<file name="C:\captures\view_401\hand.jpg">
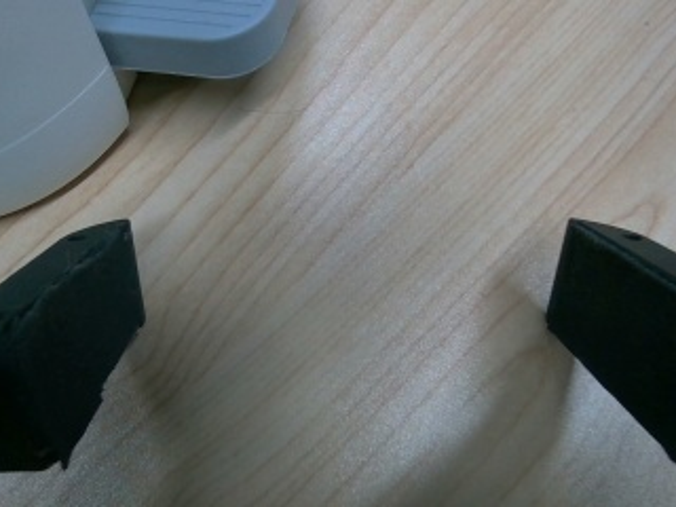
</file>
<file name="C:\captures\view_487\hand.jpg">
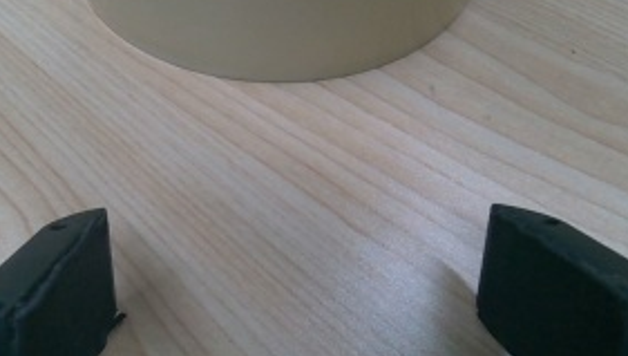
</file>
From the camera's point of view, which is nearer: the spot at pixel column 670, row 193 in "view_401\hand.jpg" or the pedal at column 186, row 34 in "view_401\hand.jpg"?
The pedal at column 186, row 34 in "view_401\hand.jpg".

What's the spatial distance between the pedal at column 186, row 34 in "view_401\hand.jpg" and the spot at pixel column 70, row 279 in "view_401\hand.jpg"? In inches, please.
Approximately 2 inches.

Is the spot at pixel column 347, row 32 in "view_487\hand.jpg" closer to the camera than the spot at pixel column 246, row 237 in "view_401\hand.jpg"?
No.

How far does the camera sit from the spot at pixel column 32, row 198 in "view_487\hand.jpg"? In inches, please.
Approximately 4 inches.

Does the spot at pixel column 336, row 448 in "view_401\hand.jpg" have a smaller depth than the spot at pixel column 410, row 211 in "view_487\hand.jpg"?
Yes.

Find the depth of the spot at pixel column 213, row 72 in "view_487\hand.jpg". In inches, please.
Approximately 5 inches.

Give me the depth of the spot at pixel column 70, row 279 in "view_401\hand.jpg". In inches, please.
Approximately 3 inches.

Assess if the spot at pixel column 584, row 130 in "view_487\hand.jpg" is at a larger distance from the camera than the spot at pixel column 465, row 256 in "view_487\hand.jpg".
Yes.

